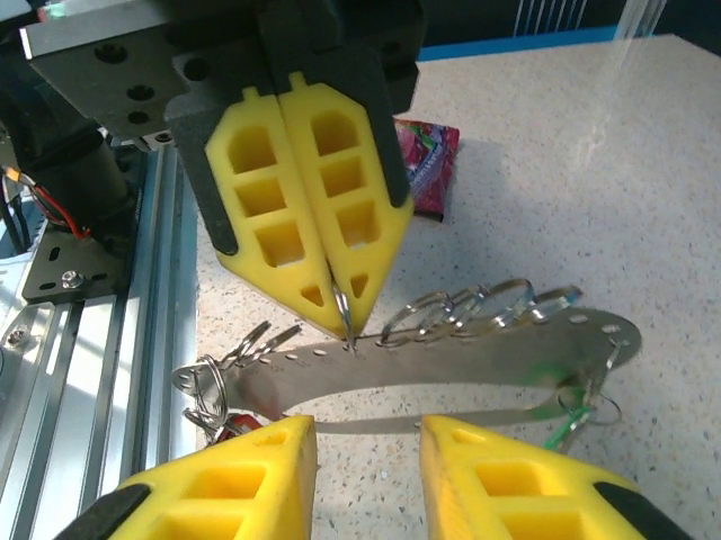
**Which sits further from the lens, pixel <610, 227> or pixel <367, 429>?**
pixel <610, 227>

**What's the camera depth reading for pixel <490, 388>?**
approx. 0.265 m

**Is pixel <43, 455> less than 0.55 m from the camera? (Y/N)**
Y

**camera-to-pixel <549, 27> minus camera-to-pixel <284, 84>?**
approx. 0.595 m

**What's the depth to pixel <223, 269>?**
approx. 0.335 m

**How far is pixel <610, 227> to pixel <43, 455>?**
approx. 0.425 m

**Please compute the straight-line distance between pixel <284, 84> and pixel <549, 27>.**
approx. 0.761 m

